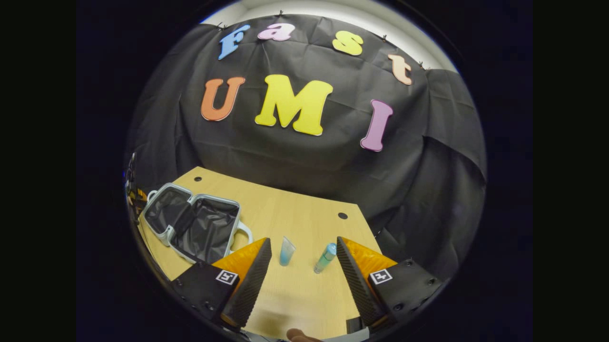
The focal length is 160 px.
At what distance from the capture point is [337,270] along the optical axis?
387 millimetres

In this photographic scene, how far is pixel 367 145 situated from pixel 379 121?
168 millimetres

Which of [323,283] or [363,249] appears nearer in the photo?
[363,249]

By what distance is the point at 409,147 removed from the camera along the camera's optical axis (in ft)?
2.516

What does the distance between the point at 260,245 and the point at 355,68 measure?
94.3 cm

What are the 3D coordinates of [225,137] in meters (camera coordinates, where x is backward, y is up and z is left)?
(-0.781, 0.248, 0.469)

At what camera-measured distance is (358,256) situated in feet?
0.332

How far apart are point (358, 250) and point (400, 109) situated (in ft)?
3.021

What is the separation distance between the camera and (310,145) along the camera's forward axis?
0.728 meters

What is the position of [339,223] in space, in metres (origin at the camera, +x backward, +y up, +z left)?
(-0.643, -0.263, -0.161)

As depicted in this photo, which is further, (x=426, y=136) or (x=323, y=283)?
(x=426, y=136)

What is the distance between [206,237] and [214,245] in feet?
0.167

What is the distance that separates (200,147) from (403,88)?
4.510 ft

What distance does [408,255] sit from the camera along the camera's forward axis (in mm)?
705

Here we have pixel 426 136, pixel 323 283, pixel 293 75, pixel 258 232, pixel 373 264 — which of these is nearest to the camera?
pixel 373 264

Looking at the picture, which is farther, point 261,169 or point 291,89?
point 261,169

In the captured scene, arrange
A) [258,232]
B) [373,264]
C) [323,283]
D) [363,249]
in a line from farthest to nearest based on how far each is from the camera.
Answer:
[258,232] → [323,283] → [363,249] → [373,264]

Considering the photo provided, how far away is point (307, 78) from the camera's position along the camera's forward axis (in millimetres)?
628

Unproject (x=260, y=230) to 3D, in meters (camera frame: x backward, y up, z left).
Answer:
(-0.508, -0.240, 0.167)

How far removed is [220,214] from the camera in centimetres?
50.0

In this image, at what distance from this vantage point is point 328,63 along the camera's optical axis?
1.957ft

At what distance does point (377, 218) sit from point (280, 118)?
0.946 metres

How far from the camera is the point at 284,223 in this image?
0.581m
